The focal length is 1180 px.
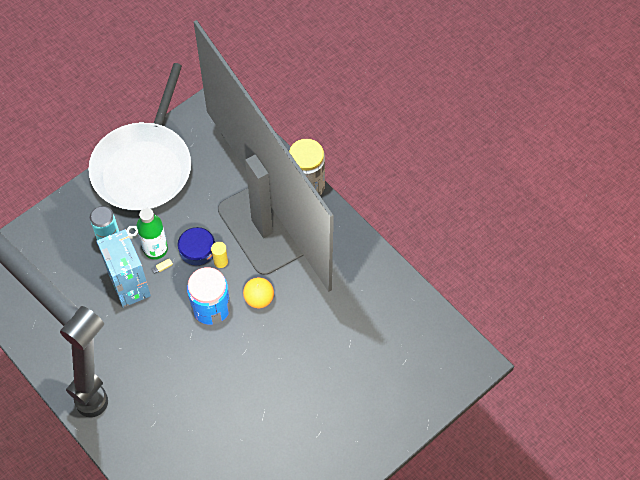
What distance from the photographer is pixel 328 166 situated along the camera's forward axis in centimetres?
384.3

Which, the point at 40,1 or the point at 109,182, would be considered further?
the point at 40,1

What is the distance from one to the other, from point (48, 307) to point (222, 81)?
650 millimetres

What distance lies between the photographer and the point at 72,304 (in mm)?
2080

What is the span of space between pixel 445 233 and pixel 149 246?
4.373ft

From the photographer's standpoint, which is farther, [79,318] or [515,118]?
[515,118]

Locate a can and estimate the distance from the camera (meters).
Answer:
[196,246], 2.681 meters

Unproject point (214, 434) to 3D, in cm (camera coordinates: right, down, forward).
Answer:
(-22.5, 41.4, 251.1)

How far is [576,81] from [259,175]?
1860mm

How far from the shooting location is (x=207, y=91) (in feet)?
8.635

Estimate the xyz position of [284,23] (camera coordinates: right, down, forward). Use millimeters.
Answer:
(-124, -755, 4113)

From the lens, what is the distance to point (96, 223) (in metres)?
2.596

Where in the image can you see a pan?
(142, 160)

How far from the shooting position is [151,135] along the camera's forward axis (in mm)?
2839

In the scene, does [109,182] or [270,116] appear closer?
[109,182]

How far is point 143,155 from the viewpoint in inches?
111.44

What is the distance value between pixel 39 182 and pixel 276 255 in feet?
4.570

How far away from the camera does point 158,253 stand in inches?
105.62

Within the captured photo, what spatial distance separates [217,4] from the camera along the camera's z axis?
415.2 cm
